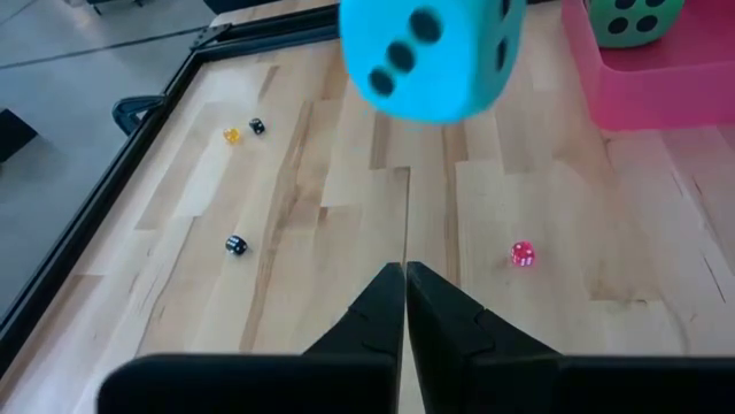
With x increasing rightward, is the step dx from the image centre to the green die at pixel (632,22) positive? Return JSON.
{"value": "yes"}
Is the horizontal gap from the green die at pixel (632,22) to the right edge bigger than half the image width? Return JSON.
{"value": "no"}
